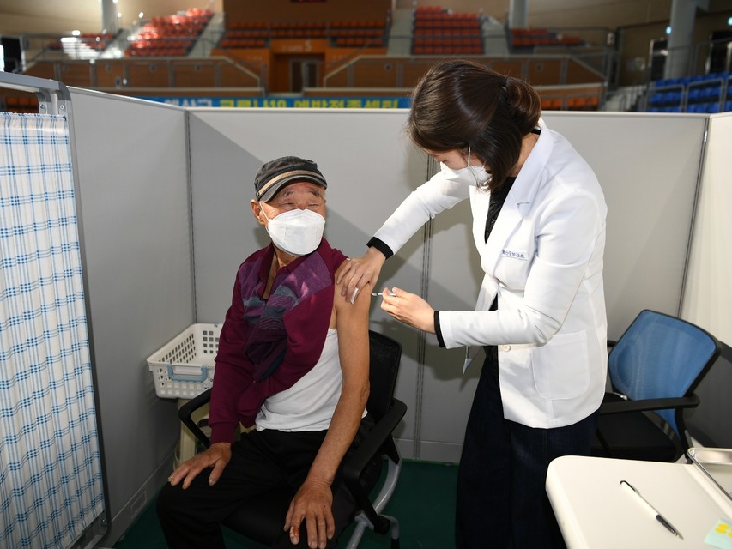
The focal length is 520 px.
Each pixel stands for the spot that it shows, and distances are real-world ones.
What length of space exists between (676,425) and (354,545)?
115cm

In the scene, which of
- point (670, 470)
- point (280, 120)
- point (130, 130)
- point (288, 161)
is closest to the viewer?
point (670, 470)

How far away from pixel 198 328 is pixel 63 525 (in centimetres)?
103

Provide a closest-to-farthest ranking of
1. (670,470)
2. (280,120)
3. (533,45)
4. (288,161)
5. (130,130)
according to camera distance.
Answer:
1. (670,470)
2. (288,161)
3. (130,130)
4. (280,120)
5. (533,45)

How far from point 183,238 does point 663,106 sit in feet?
31.1

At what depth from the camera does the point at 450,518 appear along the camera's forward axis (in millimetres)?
2175

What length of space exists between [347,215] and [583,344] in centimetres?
125

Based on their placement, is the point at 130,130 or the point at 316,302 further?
the point at 130,130

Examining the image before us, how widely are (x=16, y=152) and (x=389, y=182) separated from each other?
139cm

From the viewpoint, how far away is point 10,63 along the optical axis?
36.6 feet

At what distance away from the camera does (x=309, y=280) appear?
60.5 inches

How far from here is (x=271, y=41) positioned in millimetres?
13064

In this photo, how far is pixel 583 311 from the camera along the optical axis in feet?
4.33

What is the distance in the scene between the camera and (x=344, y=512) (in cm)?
141

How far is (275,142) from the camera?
225 centimetres

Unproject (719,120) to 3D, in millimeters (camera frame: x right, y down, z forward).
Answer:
(1401, -611, 2067)

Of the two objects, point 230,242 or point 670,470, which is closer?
point 670,470

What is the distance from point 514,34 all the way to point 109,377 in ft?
40.3

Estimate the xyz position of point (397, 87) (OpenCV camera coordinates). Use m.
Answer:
(0.61, -3.63, 10.01)

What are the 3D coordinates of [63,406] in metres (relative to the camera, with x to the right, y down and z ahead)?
(-0.91, 0.40, 1.55)

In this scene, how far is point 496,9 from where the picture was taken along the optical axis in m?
13.8

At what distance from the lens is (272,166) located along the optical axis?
1520 mm

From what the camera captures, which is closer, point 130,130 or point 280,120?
point 130,130
